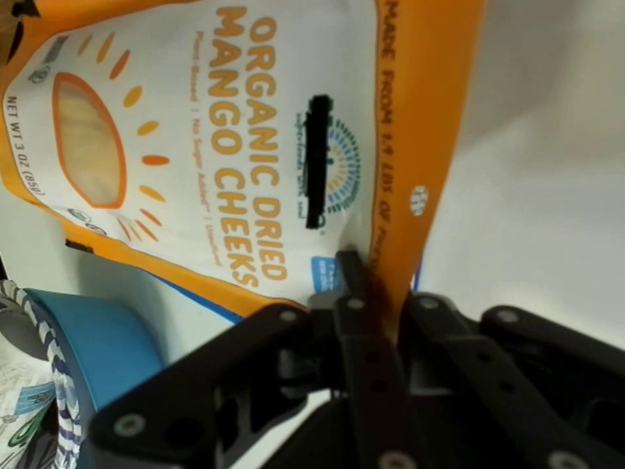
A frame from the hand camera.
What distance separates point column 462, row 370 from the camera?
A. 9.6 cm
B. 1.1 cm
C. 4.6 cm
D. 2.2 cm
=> A
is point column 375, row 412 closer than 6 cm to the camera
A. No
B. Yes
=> A
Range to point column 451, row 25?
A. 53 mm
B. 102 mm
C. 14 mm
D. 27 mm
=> B
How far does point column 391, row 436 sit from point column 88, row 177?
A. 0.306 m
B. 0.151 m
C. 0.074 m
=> B
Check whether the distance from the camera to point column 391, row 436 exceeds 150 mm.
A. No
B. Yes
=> A
